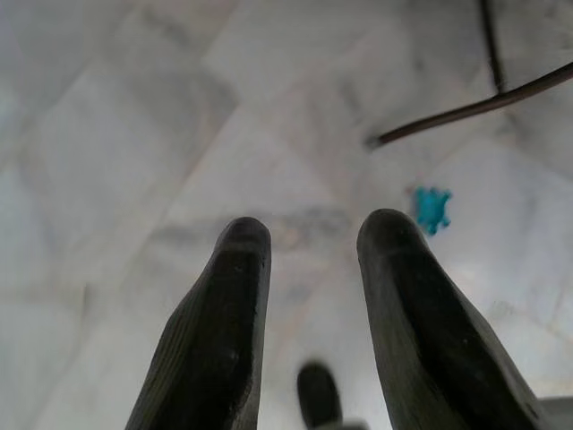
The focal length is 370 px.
Input: Next, the distance between the spot at pixel (325, 396) and the spot at pixel (289, 383). In cm, please. Just the number.
Output: 6.4
Input: How far is the spot at pixel (400, 15) located from the spot at pixel (201, 213)? In cm, please. Just the number.
Output: 65.8
Input: how far away is the spot at pixel (400, 15) from the camera in this shot
In cm, please. Just the number.
Output: 84.9
